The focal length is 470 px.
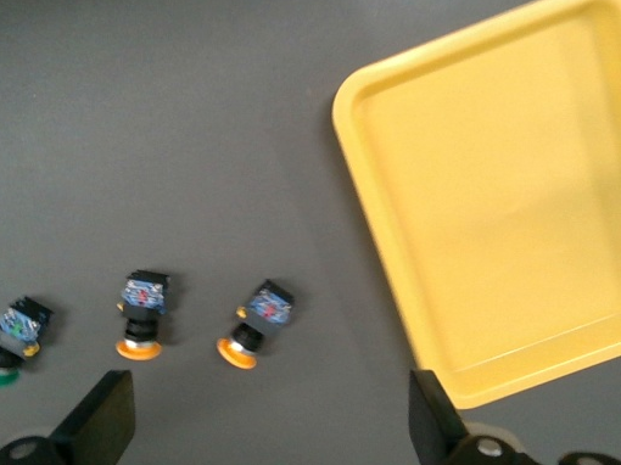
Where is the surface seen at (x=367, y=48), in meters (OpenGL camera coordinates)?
(0.049, 0.162, -0.410)

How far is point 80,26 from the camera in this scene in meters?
0.39

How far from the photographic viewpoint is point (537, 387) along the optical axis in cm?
49.9

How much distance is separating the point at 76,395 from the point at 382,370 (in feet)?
1.03

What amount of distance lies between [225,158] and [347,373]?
0.807ft

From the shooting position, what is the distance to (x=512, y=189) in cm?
44.4

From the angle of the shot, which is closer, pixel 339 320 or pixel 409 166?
pixel 409 166

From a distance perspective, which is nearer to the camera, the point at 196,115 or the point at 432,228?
the point at 196,115

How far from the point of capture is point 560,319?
47.9 cm

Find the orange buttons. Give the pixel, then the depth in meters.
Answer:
[140, 314], 0.428 meters

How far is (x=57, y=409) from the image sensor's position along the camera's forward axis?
18.77 inches

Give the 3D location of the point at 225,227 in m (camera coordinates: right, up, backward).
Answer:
(-0.080, 0.005, -0.442)

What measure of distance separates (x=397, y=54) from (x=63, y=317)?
1.317 feet

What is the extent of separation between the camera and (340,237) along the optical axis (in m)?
0.45

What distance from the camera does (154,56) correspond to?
40.2cm

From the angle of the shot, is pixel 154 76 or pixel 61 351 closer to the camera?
pixel 154 76

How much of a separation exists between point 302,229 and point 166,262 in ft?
0.44

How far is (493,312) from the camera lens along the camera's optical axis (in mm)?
472
